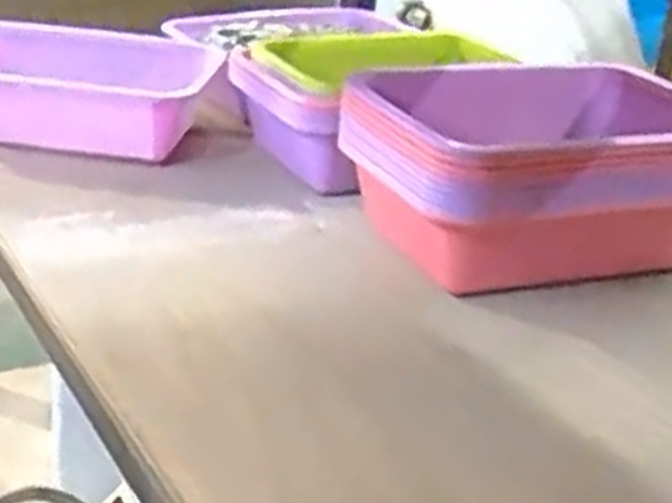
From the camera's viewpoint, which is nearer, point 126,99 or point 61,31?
point 126,99

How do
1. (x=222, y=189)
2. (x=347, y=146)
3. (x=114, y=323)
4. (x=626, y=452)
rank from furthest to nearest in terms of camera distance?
1. (x=222, y=189)
2. (x=347, y=146)
3. (x=114, y=323)
4. (x=626, y=452)

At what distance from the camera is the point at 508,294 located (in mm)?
832

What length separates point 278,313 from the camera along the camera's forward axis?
781 mm

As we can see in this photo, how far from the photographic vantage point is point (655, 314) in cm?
83.5

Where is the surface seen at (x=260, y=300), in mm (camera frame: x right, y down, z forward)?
(-57, 37, 805)

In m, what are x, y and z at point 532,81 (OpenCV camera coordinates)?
(0.172, -0.149, 0.950)

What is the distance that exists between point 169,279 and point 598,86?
40.9cm

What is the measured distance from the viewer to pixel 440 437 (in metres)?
0.65

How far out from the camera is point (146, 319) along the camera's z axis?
753 mm

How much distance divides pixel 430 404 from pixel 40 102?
0.54 metres

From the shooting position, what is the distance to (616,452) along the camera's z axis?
66.3cm

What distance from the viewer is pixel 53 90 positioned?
1.02 m

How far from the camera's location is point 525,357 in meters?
0.76

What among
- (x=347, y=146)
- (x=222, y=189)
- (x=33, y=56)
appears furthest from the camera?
(x=33, y=56)

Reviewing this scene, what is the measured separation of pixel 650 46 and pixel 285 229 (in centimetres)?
104.9

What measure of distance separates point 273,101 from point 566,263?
1.007 feet

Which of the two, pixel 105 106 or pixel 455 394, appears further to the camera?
pixel 105 106

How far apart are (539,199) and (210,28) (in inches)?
23.77

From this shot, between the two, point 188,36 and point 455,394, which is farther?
point 188,36

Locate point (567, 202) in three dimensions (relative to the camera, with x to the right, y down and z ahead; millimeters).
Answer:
(167, -35, 778)

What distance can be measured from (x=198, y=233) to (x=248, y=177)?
6.31 inches

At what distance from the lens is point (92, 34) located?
116.6 cm
